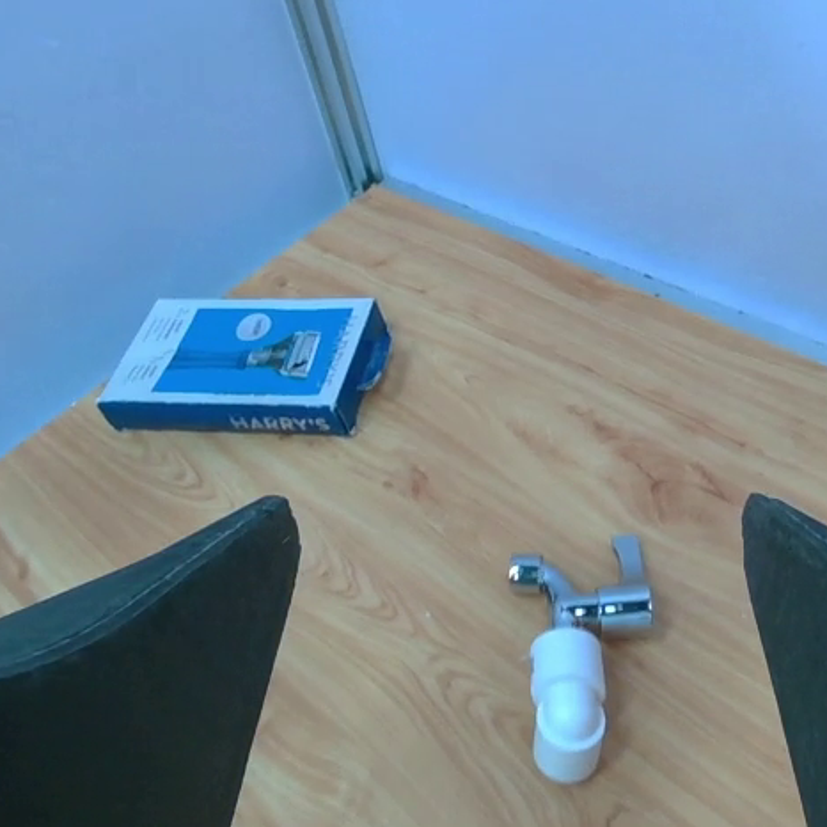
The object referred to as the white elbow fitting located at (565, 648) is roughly 7.4 centimeters long.
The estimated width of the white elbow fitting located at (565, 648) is 3.2 centimeters.
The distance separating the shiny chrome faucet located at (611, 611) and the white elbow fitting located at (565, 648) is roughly 4.0 centimeters.
